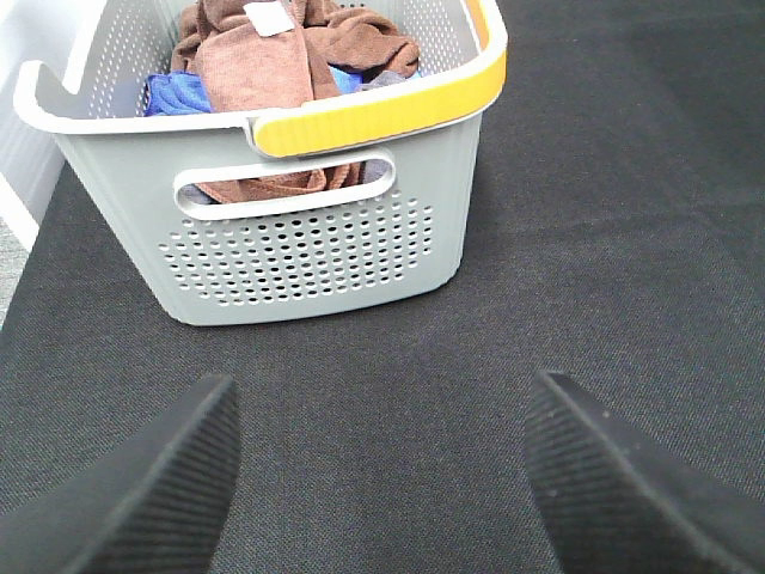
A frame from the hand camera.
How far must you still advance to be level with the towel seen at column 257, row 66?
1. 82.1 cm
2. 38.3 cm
2
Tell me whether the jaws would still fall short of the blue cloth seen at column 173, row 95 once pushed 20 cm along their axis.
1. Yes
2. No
1
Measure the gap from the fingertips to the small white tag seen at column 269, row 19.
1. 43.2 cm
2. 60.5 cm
1
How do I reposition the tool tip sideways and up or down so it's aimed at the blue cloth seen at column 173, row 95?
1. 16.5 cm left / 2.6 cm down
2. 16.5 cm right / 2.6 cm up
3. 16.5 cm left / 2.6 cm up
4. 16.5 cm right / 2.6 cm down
3
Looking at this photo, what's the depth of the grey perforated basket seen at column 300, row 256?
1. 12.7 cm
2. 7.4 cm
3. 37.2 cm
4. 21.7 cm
3
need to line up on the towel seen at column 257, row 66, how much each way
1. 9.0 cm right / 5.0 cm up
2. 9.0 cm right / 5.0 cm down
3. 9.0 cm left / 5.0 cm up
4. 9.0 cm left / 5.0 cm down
3
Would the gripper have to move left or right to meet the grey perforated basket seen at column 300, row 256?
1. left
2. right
1
